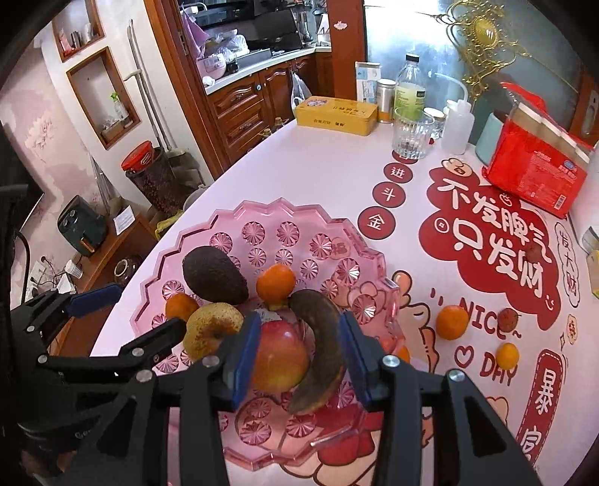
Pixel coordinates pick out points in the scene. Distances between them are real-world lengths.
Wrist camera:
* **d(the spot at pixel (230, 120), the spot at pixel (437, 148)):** 1.19 metres
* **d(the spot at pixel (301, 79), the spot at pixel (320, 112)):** 1.47 metres
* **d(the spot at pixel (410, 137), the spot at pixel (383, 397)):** 0.46 metres
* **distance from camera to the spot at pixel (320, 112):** 0.48 metres
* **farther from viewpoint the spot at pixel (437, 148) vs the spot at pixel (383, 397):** the spot at pixel (437, 148)
